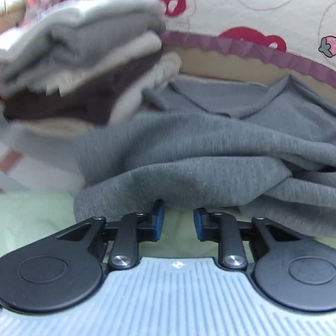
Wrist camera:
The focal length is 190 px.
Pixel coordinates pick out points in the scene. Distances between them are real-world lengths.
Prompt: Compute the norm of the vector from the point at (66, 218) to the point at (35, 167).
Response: 145 mm

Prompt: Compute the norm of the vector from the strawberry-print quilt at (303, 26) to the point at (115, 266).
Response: 604 mm

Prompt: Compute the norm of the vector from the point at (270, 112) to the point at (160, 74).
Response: 278 mm

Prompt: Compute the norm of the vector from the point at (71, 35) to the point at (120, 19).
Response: 93 mm

